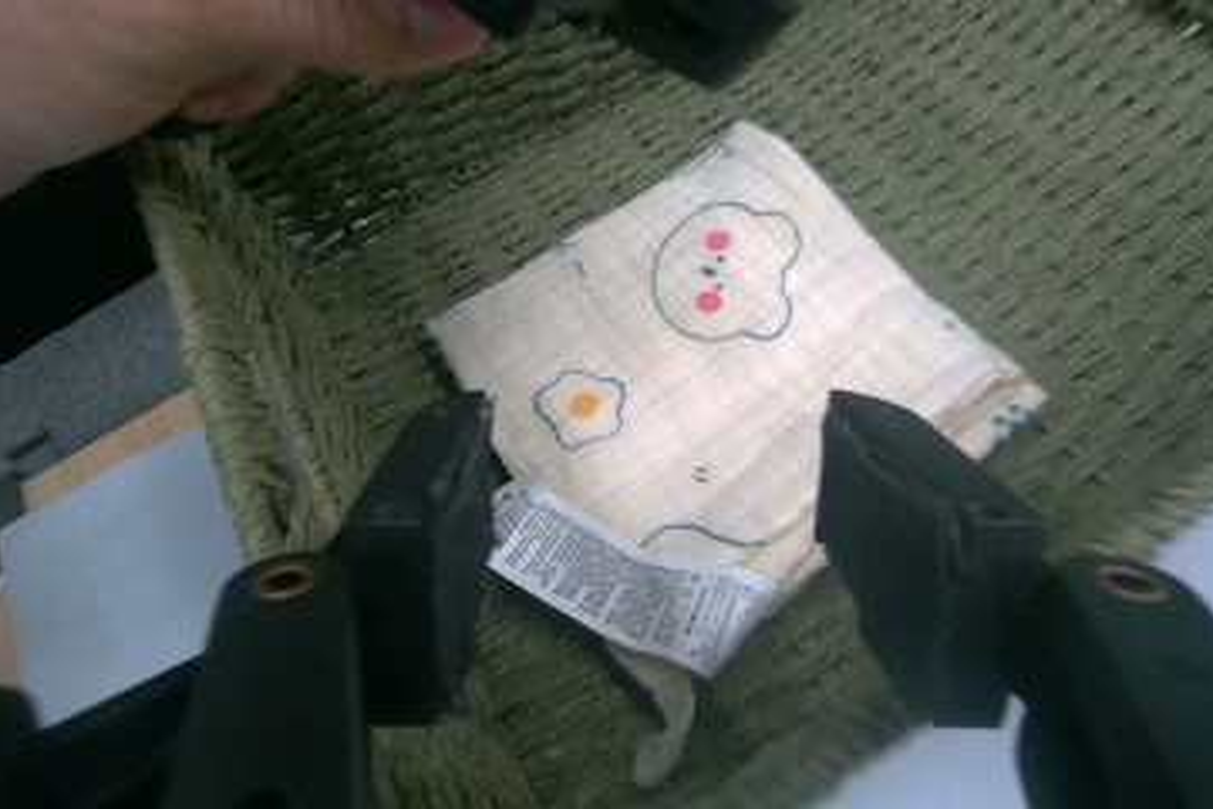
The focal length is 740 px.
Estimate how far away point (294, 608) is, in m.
0.063
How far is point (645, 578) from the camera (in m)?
0.201
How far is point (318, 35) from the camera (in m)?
0.137
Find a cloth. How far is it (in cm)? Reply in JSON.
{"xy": [662, 345], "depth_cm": 23.8}
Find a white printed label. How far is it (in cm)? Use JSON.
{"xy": [672, 605], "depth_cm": 19.4}
